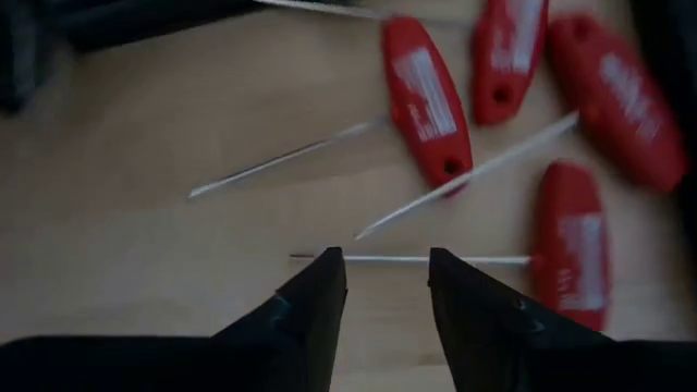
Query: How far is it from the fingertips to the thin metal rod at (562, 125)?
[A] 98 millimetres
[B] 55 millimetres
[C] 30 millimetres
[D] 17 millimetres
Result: [A] 98 millimetres
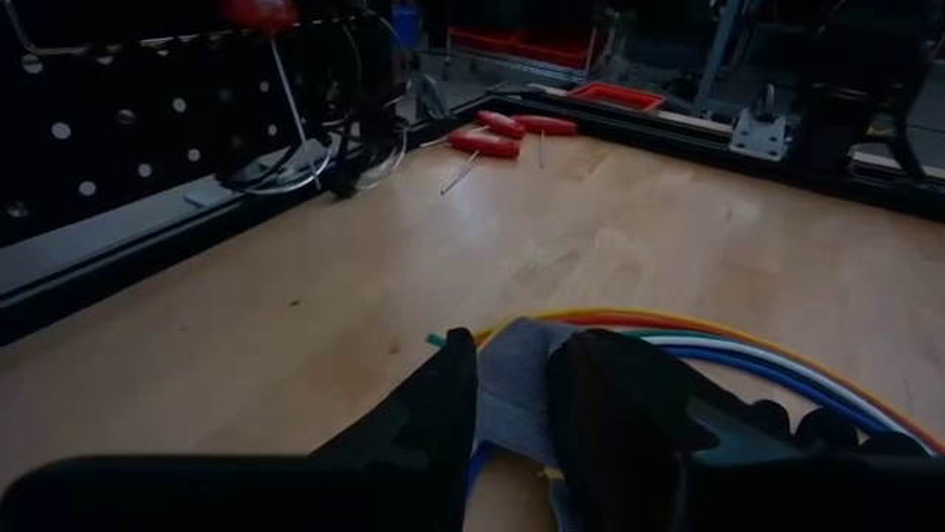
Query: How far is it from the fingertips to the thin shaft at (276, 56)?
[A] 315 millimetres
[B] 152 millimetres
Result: [A] 315 millimetres
